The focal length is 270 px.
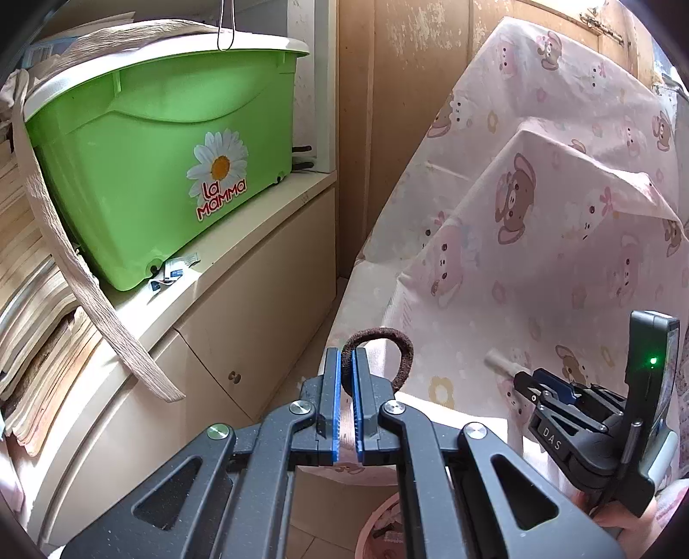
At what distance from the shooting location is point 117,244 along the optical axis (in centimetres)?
20.6

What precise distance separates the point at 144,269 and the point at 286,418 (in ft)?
0.960

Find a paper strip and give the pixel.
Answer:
(86, 280)

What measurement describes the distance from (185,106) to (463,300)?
0.372m

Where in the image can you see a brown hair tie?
[400,344]

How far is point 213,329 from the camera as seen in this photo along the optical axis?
0.333 m

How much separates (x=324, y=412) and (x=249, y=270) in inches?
12.98

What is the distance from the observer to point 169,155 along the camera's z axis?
220 millimetres

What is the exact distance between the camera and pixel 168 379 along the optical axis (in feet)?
0.809

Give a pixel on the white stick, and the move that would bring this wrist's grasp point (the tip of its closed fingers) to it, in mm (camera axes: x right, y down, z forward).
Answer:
(501,366), offset (158, 44, 90)

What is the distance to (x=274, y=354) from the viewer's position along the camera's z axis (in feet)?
1.728

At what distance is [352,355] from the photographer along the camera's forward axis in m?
0.118

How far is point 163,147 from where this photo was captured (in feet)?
0.679

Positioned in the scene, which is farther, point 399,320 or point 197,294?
point 197,294

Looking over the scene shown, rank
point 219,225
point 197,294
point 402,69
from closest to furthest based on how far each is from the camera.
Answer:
point 197,294 < point 219,225 < point 402,69

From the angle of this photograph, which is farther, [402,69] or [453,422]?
[402,69]

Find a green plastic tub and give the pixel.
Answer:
(150,171)

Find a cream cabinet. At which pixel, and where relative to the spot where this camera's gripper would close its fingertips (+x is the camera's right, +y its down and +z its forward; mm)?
[241, 301], offset (-152, -14, 248)

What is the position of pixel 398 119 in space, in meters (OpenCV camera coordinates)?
(0.132, -0.404, 0.535)

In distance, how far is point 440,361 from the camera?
0.227m

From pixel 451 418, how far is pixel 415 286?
0.128 m

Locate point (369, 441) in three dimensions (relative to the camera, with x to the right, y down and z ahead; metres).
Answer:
(0.008, 0.047, 0.070)
